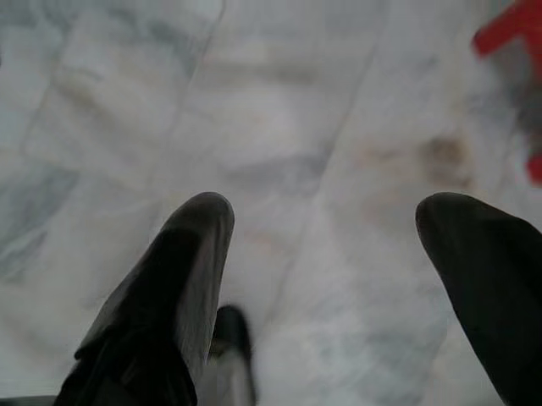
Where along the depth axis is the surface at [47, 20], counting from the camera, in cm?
Around 76.7 centimetres.
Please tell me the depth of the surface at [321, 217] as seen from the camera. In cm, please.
Around 64.8 centimetres.
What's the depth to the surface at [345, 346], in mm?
Around 623 millimetres.
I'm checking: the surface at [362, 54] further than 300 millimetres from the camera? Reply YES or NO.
YES.
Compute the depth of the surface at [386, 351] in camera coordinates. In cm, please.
Around 62.1 centimetres.
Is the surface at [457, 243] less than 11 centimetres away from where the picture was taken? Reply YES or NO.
YES.
